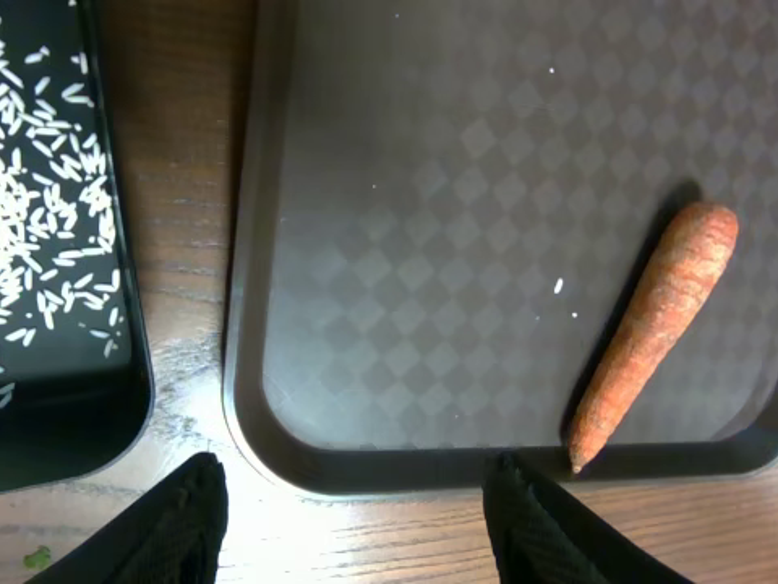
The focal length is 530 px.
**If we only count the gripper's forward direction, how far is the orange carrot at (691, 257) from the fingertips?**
It's 127 millimeters.

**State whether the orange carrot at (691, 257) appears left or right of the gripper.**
That's right.

